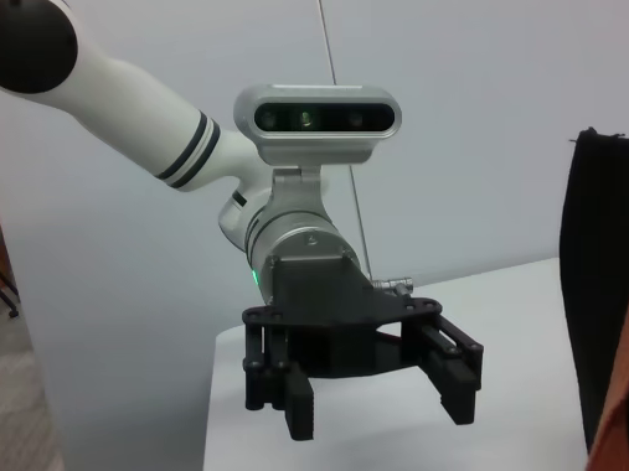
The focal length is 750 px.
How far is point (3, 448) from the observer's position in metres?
1.867

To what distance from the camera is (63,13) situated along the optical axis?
45.5cm

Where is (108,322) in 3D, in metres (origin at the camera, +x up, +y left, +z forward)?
(-0.099, 0.232, 0.861)

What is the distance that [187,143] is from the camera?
549 mm

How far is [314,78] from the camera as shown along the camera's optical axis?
83.1 cm

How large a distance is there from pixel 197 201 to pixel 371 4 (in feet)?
0.956

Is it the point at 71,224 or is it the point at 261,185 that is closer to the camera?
the point at 261,185

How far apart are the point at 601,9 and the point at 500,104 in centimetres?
15.6

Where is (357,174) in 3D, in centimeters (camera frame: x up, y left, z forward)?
(7.0, -5.0, 85.6)

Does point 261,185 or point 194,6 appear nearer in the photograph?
point 261,185

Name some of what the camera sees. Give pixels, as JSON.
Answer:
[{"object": "bag", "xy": [611, 304]}]

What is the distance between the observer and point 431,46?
32.96 inches

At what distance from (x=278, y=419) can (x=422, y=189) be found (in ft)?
1.212

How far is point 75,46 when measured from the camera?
0.464 metres

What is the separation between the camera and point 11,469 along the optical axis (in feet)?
5.716

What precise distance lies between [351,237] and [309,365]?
0.499 meters

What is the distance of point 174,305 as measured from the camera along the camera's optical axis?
86.3 cm

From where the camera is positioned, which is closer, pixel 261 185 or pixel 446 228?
pixel 261 185
